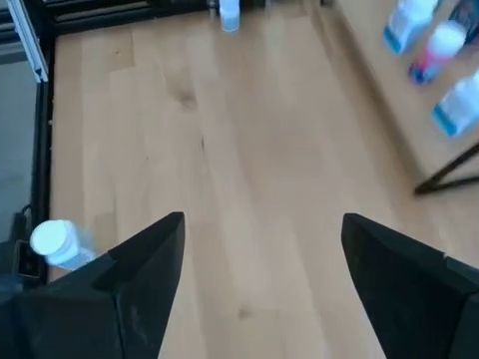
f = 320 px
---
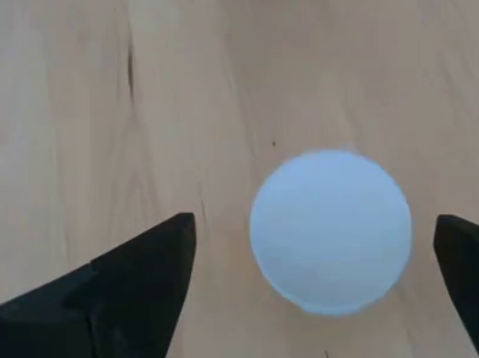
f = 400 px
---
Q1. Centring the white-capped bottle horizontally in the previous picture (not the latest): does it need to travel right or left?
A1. Right.

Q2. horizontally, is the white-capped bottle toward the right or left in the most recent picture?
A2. Right.

